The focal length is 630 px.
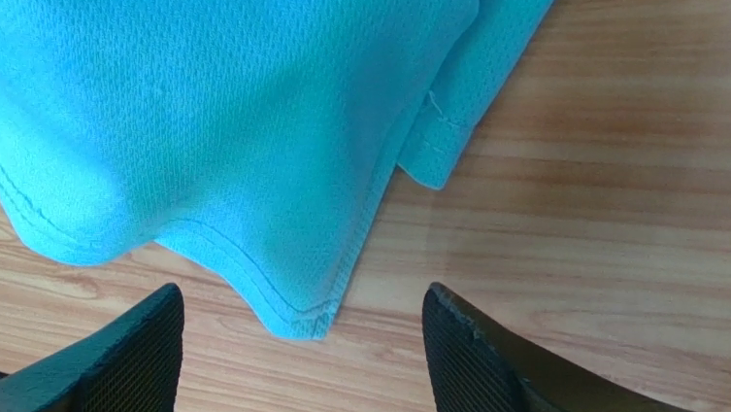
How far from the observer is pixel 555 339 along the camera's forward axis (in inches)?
6.14

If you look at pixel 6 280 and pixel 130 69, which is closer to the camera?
pixel 130 69

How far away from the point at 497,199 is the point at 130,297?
12.4 cm

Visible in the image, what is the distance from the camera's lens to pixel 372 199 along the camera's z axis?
5.68 inches

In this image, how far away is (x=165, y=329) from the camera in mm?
128

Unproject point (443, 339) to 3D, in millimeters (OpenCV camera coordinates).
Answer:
(16, 28, 134)

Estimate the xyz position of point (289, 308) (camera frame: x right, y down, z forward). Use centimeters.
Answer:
(-2.0, 2.6, 16.0)

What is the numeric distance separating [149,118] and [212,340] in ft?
0.33

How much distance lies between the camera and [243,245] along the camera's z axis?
148 mm

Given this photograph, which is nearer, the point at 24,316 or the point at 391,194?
the point at 391,194

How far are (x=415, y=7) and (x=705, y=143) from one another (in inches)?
2.47

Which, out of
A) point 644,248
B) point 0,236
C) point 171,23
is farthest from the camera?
point 0,236

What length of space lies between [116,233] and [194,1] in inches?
2.38

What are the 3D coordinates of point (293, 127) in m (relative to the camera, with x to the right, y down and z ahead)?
(-0.014, -0.015, 0.120)

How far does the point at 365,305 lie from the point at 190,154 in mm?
70

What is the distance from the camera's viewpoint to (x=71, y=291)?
0.21m

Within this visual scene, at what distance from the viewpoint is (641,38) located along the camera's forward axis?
0.12 m

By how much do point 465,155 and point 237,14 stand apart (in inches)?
2.39

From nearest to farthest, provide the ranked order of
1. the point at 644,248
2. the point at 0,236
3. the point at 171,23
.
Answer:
the point at 171,23, the point at 644,248, the point at 0,236

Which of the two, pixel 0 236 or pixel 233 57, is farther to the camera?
pixel 0 236

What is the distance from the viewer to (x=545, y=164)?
13.7 cm

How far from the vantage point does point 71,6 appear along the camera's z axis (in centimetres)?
10.2

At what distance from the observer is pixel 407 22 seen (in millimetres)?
108
